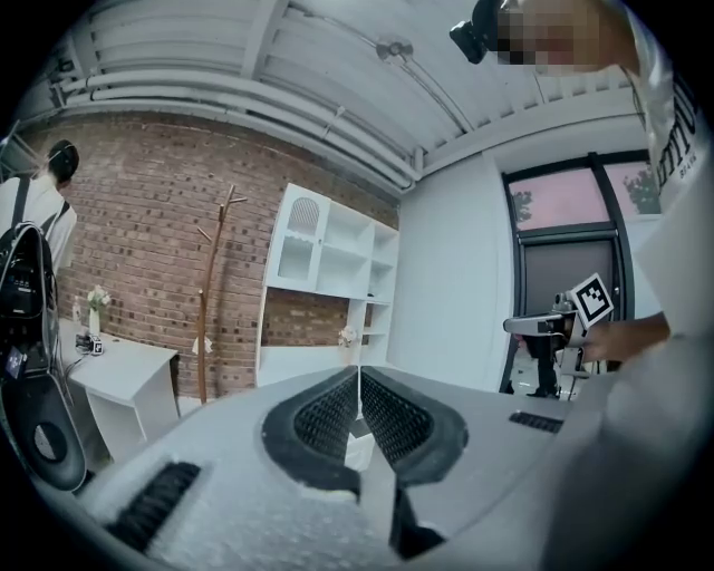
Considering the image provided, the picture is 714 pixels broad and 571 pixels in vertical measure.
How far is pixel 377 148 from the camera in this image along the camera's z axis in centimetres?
119.2

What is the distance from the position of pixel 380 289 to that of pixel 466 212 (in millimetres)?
1056

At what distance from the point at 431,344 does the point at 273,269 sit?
4.518 ft

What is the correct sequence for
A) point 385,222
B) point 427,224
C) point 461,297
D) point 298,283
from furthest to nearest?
1. point 385,222
2. point 427,224
3. point 461,297
4. point 298,283

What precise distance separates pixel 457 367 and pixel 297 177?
2.064m

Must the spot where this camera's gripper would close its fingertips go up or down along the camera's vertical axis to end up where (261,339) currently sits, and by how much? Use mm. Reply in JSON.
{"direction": "down", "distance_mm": 342}

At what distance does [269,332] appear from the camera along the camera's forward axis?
115.5 centimetres

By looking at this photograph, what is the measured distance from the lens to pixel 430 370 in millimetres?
1342

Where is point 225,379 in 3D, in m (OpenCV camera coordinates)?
(-0.955, 0.686, 0.954)

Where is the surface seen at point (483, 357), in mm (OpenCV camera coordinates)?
(937, 528, 1020)

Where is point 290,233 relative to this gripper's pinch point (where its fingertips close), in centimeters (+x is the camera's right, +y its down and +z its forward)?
(-39.7, -36.4, 82.4)

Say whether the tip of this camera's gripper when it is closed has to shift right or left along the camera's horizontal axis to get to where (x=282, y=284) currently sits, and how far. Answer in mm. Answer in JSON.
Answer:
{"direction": "left", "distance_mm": 426}

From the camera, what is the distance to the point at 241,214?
1033 mm

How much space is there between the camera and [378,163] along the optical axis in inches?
54.17

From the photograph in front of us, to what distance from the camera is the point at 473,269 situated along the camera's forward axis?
119.5cm

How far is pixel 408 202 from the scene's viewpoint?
186.3 cm

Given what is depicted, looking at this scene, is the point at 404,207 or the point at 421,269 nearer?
the point at 421,269

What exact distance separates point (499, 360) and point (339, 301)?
134.0cm

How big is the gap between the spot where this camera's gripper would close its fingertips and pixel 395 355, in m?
1.751

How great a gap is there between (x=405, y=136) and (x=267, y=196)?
150.0 cm

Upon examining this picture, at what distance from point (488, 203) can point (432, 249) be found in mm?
651

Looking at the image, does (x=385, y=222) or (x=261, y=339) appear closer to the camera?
(x=261, y=339)

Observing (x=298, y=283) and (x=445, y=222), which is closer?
(x=298, y=283)

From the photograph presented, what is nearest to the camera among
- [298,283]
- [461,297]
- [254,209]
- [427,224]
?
[298,283]

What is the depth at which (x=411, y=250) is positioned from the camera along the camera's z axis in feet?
5.742

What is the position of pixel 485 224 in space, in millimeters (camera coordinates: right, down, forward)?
(1056, -504, 1138)

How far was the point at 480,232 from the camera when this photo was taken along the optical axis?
3.848 feet
